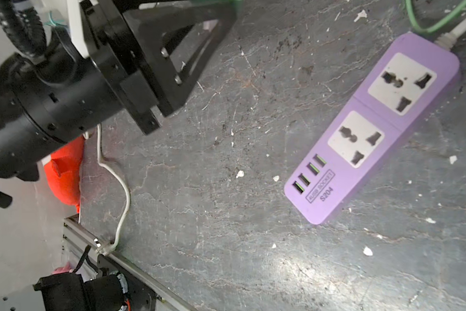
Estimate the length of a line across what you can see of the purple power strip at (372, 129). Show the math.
Physical size ≈ 5.0 cm
Endpoints: (344, 105), (393, 148)
Size in the image = √((393 - 344)² + (148 - 105)²) = 65 px
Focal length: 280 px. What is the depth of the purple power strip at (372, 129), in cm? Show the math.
Distance from the camera = focal length · physical size / size in the image = 280 · 5.0 / 65 = 21.5 cm
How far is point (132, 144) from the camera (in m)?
0.515
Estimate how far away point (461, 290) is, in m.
0.207
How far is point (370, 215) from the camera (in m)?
0.248
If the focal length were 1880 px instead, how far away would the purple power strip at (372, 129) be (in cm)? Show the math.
Distance from the camera = focal length · physical size / size in the image = 1880 · 5.0 / 65 = 144.6 cm
